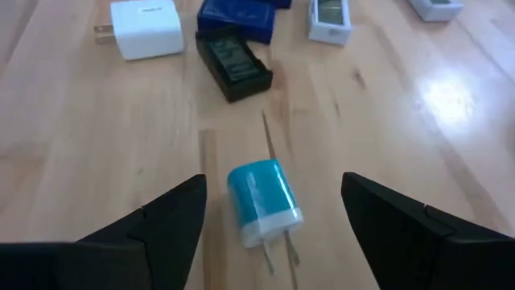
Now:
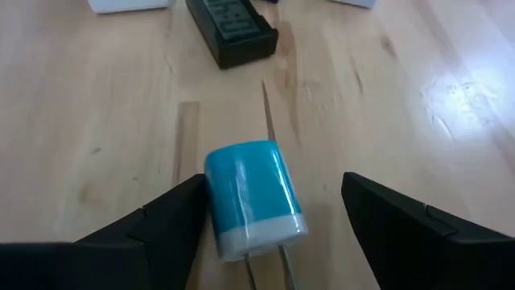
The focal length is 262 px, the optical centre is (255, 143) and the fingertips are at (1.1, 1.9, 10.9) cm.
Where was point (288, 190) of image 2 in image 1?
[287, 192]
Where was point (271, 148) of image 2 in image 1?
[274, 165]
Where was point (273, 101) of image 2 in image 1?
[272, 126]
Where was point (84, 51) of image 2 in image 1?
[119, 91]
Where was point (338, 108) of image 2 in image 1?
[322, 130]
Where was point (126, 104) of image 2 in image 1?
[158, 133]
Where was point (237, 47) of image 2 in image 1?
[242, 87]
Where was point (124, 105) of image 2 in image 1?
[156, 134]
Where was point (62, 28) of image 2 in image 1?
[98, 73]
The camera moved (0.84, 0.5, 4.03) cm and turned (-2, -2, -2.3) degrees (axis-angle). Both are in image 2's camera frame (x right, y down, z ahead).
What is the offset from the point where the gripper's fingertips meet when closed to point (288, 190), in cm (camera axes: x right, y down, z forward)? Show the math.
In image 1: (287, 192)
Lens distortion: small
With the camera's turn undone = (287, 192) rotated by (2, 2, 2.3) degrees = (294, 184)
Disparity in x = 294 - 288 = 6 px, too small to triangulate
Depth ~ 8.8 cm
Right of the camera = (x - centre x) * depth / focal length = (288 - 255) * 8.8 / 262 = 1.1 cm
Down from the camera = (y - centre y) * depth / focal length = (190 - 143) * 8.8 / 262 = 1.6 cm
From the fingertips = (right, down, depth) - fingertips = (1.1, 1.6, 8.8) - (1.1, 1.9, 10.9) = (0.0, -0.3, -2.1) cm
Would closing now pinch that exact spot? maybe
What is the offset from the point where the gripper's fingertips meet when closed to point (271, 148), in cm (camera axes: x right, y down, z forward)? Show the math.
In image 1: (274, 165)
Lens distortion: small
With the camera's turn undone = (274, 165) rotated by (2, 2, 2.3) degrees = (282, 157)
Disparity in x = 282 - 271 = 11 px
Pixels from centre = 282 - 255 = 27 px
Depth = (focal length * move right - pixels from centre * move ahead) / disparity = (262 * 0.84 - 27 * 4.03) / 11 = (220.08 - 108.81) / 11 = 111.27 / 11 = 10.1 cm
Right of the camera = (x - centre x) * depth / focal length = (271 - 255) * 10.1 / 262 = 0.6 cm
Down from the camera = (y - centre y) * depth / focal length = (148 - 143) * 10.1 / 262 = 0.2 cm
From the fingertips = (right, down, depth) - fingertips = (0.6, 0.2, 10.1) - (1.1, 1.9, 10.9) = (-0.5, -1.7, -0.8) cm
Would closing now pinch that exact spot? no
